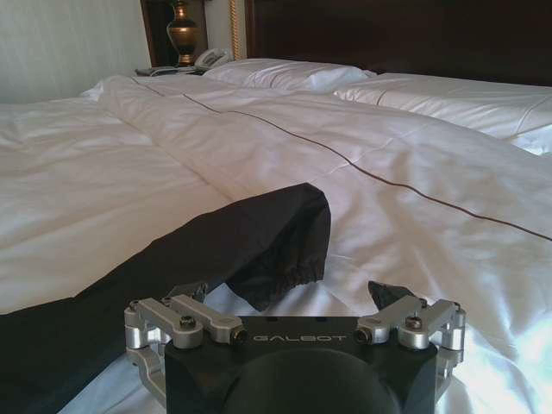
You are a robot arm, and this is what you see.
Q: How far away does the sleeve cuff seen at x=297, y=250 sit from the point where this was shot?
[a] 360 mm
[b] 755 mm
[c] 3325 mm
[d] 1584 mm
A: [a]
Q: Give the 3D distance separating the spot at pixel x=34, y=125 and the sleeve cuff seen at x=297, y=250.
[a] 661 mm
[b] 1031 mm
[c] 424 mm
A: [b]
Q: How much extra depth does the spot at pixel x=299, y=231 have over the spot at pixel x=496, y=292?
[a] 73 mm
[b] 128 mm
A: [a]
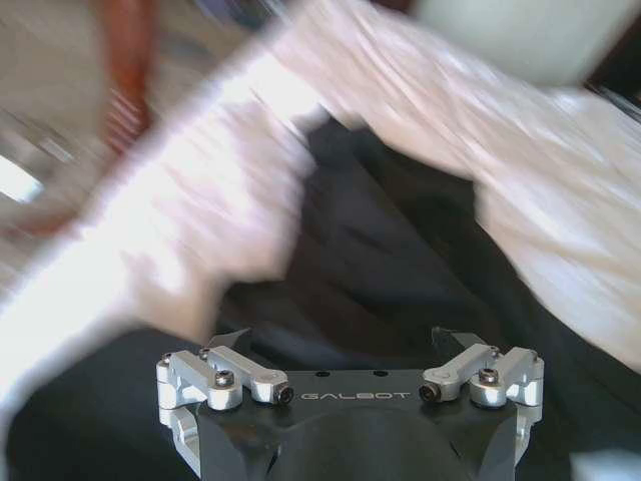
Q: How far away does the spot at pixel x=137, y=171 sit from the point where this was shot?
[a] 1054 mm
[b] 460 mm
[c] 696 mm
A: [b]
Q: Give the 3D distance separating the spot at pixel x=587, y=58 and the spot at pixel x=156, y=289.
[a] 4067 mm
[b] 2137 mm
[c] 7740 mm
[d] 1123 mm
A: [a]
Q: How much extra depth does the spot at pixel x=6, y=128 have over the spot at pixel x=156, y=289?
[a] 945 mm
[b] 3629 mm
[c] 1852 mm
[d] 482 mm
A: [a]
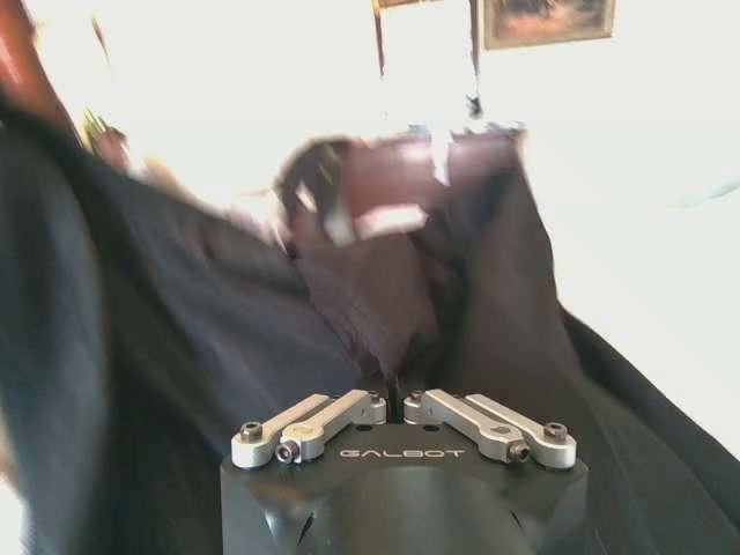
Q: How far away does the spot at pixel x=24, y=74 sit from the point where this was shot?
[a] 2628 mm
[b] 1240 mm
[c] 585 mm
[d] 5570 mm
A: [c]
